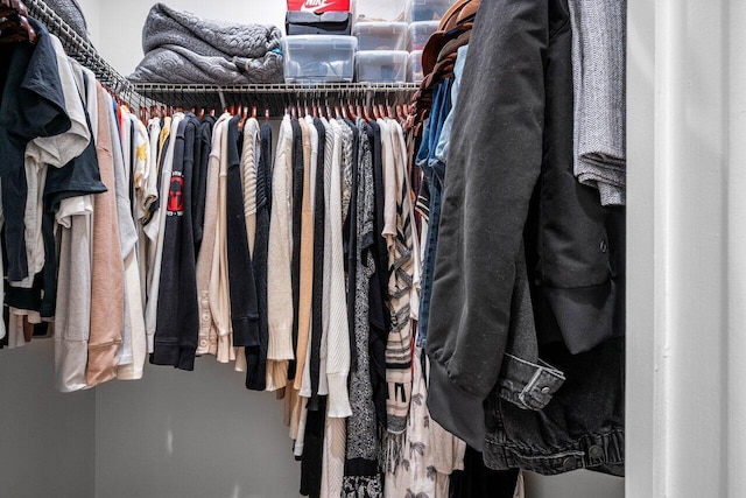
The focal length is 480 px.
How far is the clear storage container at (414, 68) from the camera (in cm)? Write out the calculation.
Edges: (415, 50), (415, 82)
Actual span ≈ 11.2 cm
Span in the image = 82 − 50 = 32 px
Distance = focal length × actual span / span in the image = 480 × 11.2 / 32 = 168.0 cm
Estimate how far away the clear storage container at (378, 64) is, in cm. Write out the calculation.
Edges: (355, 66), (408, 66)
Actual span ≈ 18.7 cm
Span in the image = 408 − 355 = 53 px
Distance = focal length × actual span / span in the image = 480 × 18.7 / 53 = 169.4 cm
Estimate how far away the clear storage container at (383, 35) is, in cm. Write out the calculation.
Edges: (352, 34), (408, 34)
Actual span ≈ 19.7 cm
Span in the image = 408 − 352 = 56 px
Distance = focal length × actual span / span in the image = 480 × 19.7 / 56 = 168.9 cm
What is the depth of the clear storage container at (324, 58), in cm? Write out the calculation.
Edges: (283, 58), (354, 58)
Actual span ≈ 24.8 cm
Span in the image = 354 − 283 = 71 px
Distance = focal length × actual span / span in the image = 480 × 24.8 / 71 = 167.7 cm
